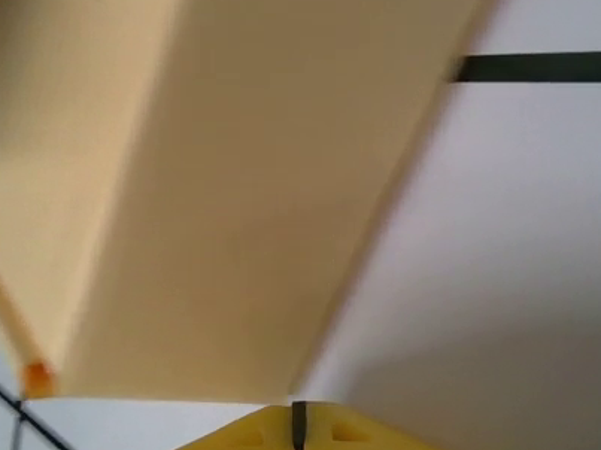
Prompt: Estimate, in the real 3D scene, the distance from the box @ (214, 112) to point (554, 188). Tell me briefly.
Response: Estimated: 4.5 centimeters.

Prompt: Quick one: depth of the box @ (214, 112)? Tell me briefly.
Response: That's 7.3 centimeters.

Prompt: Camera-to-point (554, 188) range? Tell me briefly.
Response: About 7.8 centimeters from the camera.

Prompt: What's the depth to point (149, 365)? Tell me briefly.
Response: Roughly 8.6 centimeters from the viewpoint.

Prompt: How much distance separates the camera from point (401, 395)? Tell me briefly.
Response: About 9.1 centimeters.

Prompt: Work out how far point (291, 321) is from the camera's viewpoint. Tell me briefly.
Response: 9.6 centimeters from the camera.

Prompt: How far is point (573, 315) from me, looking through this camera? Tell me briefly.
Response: Close to 7.5 centimeters.

